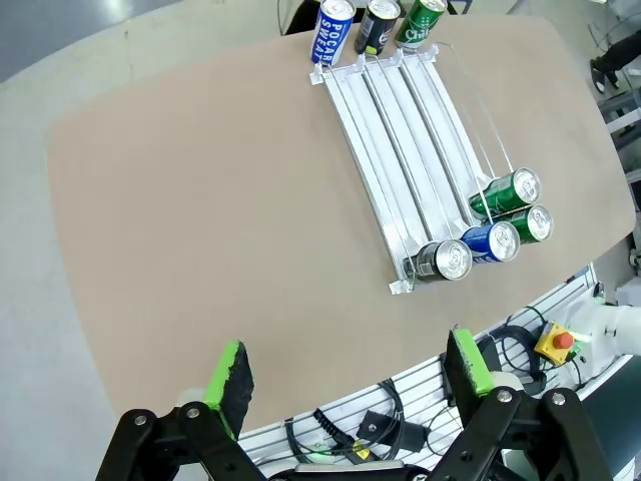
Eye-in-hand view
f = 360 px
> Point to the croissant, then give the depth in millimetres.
Not in this picture.
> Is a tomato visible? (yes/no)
No.
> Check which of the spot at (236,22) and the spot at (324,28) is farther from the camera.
spot at (236,22)
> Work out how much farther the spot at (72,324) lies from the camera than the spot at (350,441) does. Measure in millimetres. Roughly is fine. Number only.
587
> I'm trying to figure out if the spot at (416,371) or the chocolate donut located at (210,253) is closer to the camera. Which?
Not in frame.
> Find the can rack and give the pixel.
(401,140)
